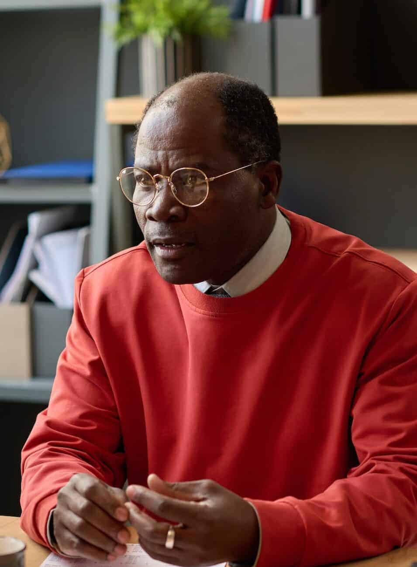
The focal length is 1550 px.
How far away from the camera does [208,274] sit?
240 centimetres

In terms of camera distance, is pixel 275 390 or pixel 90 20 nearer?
pixel 275 390

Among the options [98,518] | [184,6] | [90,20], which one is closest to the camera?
[98,518]

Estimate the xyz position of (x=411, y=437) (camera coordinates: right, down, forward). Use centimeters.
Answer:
(28, 21, 217)

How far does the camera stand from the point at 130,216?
4.15 metres

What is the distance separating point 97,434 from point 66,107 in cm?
249

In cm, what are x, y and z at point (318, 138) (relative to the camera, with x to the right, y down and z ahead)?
(31, -40, 432)

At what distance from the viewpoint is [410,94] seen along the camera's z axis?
3.73m

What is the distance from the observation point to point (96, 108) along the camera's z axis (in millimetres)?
4805

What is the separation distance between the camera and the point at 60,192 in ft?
13.9

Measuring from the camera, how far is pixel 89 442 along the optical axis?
2.45 m

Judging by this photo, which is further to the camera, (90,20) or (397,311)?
(90,20)

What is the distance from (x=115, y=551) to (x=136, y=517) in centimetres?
9

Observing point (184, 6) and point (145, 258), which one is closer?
point (145, 258)

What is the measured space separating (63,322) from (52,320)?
0.04m

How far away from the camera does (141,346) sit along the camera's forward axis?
8.41 ft

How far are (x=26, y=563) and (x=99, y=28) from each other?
289 centimetres

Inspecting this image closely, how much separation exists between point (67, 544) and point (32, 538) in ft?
0.57

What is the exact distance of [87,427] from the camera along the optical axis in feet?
8.02

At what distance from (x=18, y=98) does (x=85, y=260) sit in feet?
2.95

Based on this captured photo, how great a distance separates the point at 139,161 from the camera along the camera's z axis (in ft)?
7.84

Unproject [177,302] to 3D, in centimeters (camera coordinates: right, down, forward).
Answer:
(-5, 3, 260)

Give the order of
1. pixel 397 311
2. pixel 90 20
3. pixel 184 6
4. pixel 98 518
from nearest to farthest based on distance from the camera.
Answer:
pixel 98 518 → pixel 397 311 → pixel 184 6 → pixel 90 20
